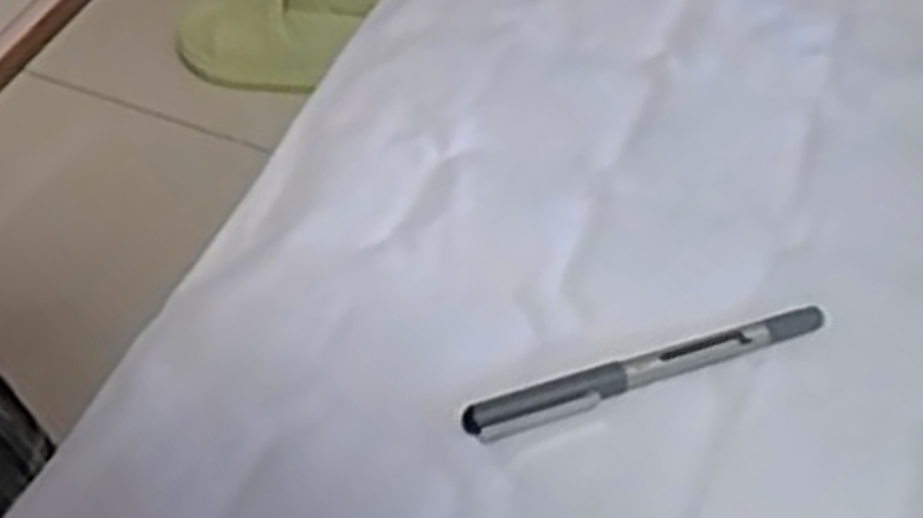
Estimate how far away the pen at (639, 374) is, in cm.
48.3
